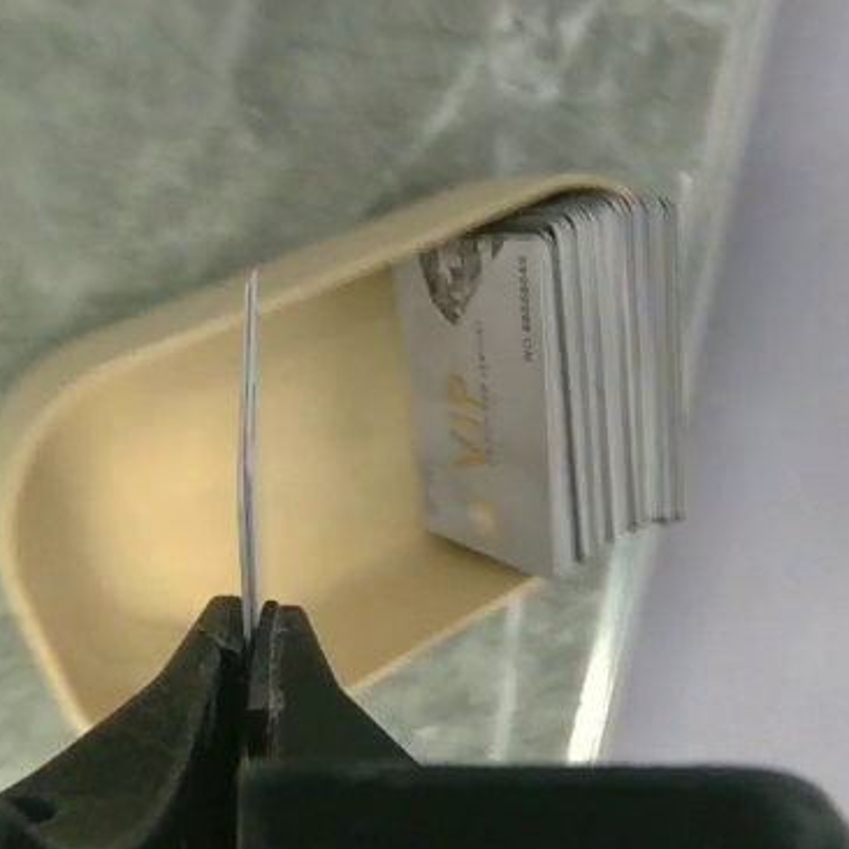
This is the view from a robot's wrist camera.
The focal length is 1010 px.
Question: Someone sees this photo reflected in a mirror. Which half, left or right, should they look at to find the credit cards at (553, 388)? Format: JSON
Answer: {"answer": "left"}

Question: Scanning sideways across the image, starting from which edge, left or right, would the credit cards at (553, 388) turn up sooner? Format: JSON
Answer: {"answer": "right"}

